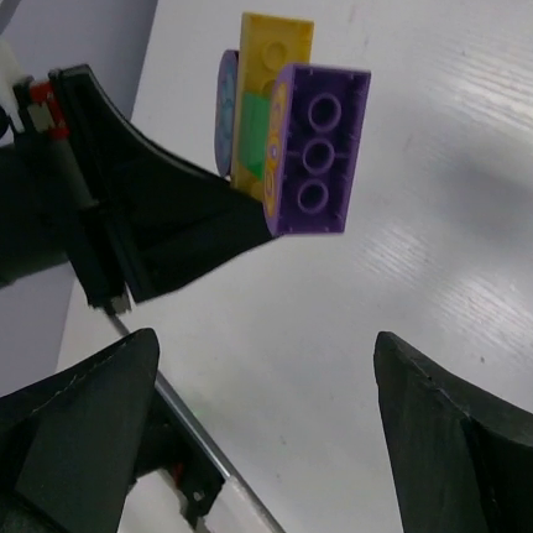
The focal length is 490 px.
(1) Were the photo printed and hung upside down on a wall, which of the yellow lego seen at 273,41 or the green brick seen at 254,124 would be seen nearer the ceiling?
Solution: the green brick
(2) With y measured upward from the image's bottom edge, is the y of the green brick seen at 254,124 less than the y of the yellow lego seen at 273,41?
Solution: yes
